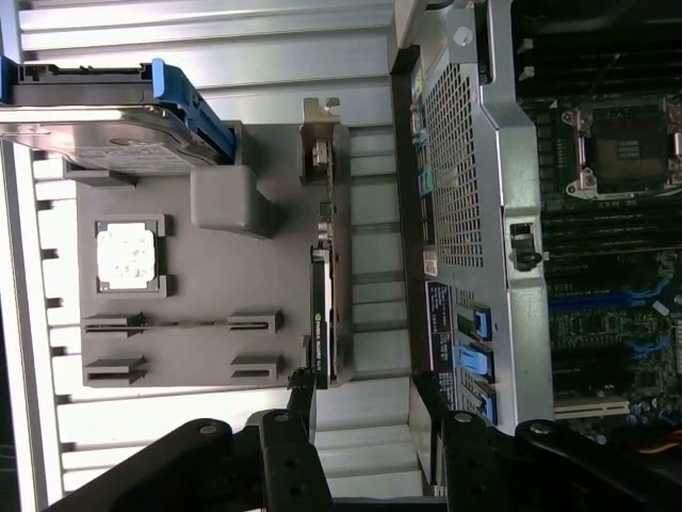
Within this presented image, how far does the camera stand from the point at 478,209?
20.3cm

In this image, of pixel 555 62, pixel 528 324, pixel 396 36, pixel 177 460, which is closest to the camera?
pixel 177 460

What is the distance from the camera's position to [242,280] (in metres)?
0.34

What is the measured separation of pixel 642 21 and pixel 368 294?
0.963 ft

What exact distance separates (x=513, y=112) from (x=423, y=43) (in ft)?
0.42

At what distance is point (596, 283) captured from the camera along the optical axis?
0.33 m

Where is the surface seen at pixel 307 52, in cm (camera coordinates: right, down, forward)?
(-2.6, -16.8, 33.7)

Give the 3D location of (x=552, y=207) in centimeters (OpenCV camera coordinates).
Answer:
(16.5, -4.2, 32.4)

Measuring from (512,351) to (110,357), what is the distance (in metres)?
0.31

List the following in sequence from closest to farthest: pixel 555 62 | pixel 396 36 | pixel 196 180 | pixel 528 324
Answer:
pixel 528 324 → pixel 196 180 → pixel 396 36 → pixel 555 62

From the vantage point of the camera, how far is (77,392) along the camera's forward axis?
345 mm

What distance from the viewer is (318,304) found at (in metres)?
0.26

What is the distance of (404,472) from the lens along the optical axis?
0.35m

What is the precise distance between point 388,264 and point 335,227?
0.304 ft

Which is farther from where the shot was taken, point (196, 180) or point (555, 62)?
point (555, 62)

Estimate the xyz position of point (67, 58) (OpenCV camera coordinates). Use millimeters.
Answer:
(-221, -165, 337)

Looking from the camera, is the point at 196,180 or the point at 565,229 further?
the point at 565,229

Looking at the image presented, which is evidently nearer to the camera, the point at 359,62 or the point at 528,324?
the point at 528,324

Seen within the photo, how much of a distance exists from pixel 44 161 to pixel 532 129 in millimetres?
362

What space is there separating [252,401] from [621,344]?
0.987 feet

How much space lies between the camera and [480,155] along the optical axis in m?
0.19

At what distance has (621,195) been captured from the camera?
1.063 feet

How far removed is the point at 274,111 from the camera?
13.33 inches
